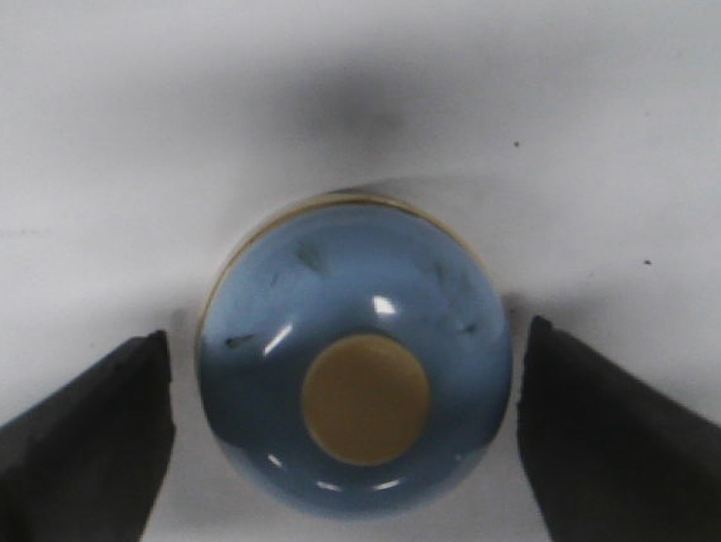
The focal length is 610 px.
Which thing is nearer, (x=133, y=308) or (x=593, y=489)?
(x=593, y=489)

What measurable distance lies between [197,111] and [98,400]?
6.9 centimetres

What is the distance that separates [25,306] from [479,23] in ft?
0.387

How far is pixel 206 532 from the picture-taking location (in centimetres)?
14.4

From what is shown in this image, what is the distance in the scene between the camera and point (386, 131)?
0.449 feet

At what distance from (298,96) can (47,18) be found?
56 mm

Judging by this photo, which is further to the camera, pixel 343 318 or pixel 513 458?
pixel 513 458

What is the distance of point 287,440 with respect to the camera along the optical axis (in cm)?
10.3

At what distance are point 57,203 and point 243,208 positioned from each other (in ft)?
0.132

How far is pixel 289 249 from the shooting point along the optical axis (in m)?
0.107

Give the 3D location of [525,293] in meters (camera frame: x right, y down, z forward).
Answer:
(0.038, 0.005, 0.144)

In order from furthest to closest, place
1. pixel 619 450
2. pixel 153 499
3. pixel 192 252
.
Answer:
pixel 192 252 > pixel 153 499 > pixel 619 450

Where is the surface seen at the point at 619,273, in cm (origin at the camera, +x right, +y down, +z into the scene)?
(6.0, 0.0, 14.5)

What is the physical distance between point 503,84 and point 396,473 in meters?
0.086

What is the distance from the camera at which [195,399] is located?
14.1 cm

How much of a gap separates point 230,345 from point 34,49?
8.0cm

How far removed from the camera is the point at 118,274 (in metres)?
0.136

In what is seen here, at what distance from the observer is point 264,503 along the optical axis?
0.145 m

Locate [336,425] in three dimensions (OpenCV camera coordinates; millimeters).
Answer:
(-4, 24, 99)

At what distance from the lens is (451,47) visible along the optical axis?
5.34 inches

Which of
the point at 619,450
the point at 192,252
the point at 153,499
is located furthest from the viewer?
the point at 192,252

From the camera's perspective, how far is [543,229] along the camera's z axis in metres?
0.142

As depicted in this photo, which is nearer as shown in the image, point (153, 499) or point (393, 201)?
point (153, 499)
